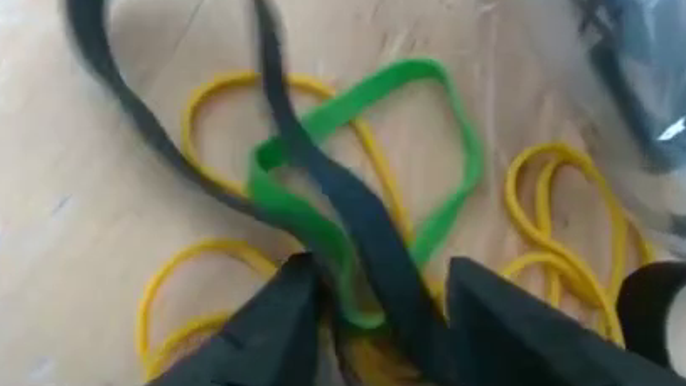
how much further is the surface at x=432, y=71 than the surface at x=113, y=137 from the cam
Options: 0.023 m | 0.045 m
0.023 m
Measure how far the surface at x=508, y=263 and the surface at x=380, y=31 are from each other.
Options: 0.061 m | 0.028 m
0.061 m
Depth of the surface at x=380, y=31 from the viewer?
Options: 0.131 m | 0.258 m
0.131 m
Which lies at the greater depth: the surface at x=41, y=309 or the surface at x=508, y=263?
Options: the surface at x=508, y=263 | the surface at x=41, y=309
the surface at x=508, y=263
